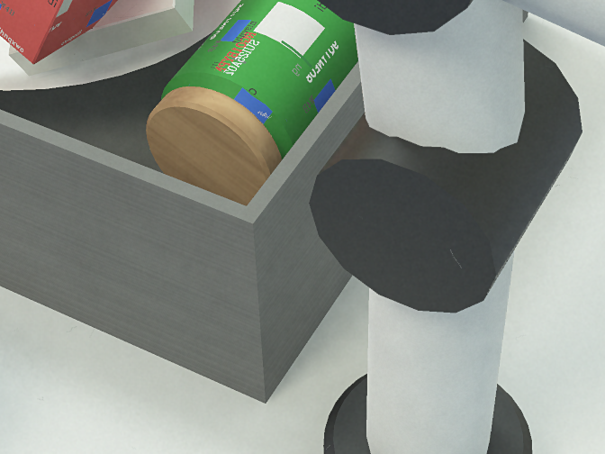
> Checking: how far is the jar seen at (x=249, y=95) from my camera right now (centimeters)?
67.4
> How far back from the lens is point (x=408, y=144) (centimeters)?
43.8
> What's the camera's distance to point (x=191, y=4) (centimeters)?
69.6
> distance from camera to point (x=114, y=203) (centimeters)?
59.8
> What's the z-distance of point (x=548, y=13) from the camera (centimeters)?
39.9
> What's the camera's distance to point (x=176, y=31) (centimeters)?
69.0
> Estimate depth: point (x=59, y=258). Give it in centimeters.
65.2
